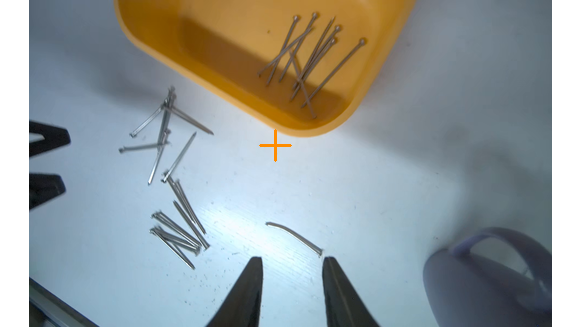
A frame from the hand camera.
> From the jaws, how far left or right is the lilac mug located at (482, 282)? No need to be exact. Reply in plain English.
6 inches to the right to line up with the lilac mug located at (482, 282).
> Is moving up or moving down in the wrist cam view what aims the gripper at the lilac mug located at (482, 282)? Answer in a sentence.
I'd say down.
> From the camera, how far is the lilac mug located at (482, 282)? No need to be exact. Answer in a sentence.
I'd say 6 inches.
